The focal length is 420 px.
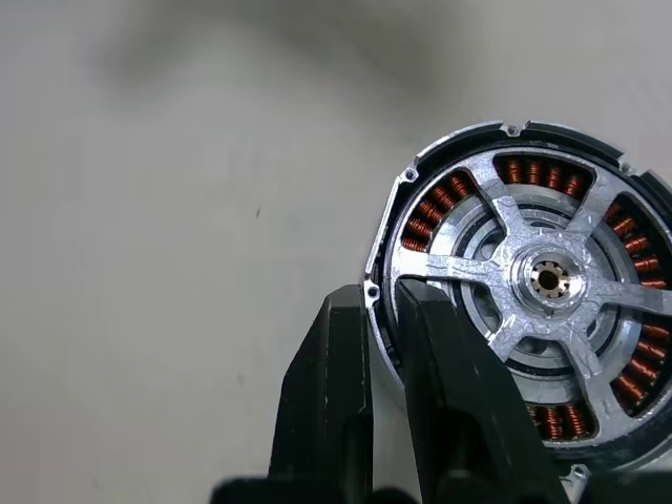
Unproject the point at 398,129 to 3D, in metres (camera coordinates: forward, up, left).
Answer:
(0.138, 0.041, -0.023)

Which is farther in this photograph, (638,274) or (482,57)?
(482,57)

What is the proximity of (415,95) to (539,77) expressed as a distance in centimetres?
6.1

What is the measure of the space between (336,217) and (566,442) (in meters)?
0.08

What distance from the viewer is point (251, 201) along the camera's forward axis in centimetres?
11.6

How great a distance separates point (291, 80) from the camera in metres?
0.13

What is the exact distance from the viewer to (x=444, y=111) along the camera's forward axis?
0.478ft

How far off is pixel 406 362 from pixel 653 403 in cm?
6.5

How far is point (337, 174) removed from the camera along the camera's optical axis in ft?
0.42

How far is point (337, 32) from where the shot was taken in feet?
0.46

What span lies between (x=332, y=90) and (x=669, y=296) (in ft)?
0.36

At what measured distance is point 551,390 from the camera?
0.10 meters

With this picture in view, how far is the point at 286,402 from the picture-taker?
62 millimetres

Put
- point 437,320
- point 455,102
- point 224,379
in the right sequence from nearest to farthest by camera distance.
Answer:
1. point 437,320
2. point 224,379
3. point 455,102

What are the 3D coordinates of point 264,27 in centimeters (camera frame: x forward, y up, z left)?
(13.1, 7.2, 2.1)

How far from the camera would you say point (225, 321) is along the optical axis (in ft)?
0.35

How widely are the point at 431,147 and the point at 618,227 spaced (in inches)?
2.19

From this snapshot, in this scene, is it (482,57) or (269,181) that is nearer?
(269,181)

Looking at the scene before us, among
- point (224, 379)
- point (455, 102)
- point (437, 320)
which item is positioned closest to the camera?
point (437, 320)

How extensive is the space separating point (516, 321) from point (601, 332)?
0.03 meters

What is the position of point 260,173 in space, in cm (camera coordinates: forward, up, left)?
(11.9, 2.3, 2.0)

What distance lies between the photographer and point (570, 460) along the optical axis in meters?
0.09
